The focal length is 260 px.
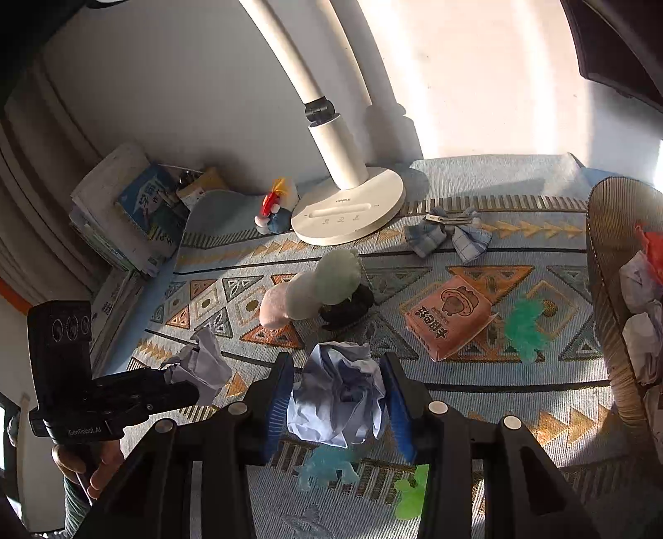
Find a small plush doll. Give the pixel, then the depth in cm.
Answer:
[274,205], 32.5 cm

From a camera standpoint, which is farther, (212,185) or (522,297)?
(212,185)

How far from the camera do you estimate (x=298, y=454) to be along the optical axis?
0.169 meters

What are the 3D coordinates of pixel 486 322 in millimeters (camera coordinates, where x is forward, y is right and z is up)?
(160, 110, -20)

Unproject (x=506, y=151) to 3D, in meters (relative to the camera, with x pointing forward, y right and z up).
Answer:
(0.263, 0.249, 0.206)

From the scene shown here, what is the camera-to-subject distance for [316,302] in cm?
21.0

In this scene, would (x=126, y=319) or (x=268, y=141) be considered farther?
(x=126, y=319)

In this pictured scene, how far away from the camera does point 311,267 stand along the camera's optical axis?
0.289m

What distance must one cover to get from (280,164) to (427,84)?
28.5 centimetres

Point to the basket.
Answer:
[609,265]

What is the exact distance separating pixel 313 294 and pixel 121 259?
57.2cm

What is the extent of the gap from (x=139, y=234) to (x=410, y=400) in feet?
2.096

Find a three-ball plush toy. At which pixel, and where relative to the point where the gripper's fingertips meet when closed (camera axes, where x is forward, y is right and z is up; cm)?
(311, 286), offset (8.4, -2.0, 4.3)

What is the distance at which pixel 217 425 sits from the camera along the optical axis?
0.226 feet

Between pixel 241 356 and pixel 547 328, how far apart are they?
28.6cm

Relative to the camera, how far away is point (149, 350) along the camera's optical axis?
0.340 m

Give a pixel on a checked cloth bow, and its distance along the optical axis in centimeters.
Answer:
[472, 243], 20.7 centimeters

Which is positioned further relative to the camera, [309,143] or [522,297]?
[309,143]

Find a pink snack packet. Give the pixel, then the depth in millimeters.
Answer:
(450, 317), 168 millimeters

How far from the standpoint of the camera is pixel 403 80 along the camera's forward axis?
0.780ft

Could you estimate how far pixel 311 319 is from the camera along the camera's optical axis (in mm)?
245

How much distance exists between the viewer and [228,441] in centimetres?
6.2
